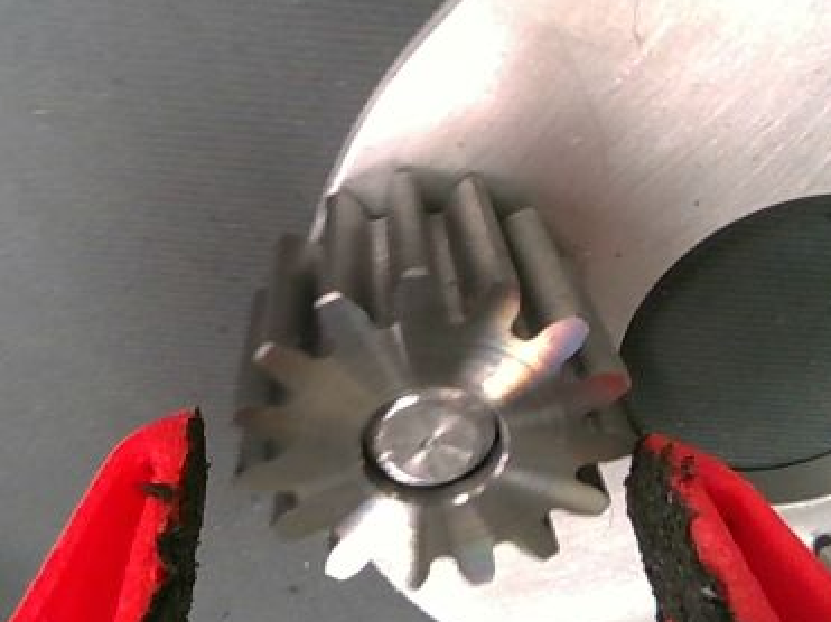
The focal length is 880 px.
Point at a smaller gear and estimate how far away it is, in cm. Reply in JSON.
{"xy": [431, 374], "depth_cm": 8.7}
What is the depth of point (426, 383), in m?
0.088
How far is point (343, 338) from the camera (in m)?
0.086
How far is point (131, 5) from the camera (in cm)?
10.2
